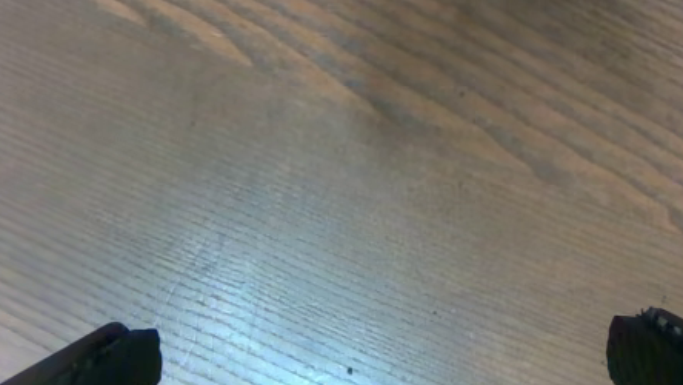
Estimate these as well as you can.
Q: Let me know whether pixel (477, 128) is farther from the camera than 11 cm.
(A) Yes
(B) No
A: A
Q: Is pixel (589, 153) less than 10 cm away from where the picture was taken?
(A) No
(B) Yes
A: A
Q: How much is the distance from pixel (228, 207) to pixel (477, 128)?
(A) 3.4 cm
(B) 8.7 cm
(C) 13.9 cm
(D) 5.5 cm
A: C
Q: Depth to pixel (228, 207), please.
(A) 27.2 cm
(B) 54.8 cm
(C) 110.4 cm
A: A
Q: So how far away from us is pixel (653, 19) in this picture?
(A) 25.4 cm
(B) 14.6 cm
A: A
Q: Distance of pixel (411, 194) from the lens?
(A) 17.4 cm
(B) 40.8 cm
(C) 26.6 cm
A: C
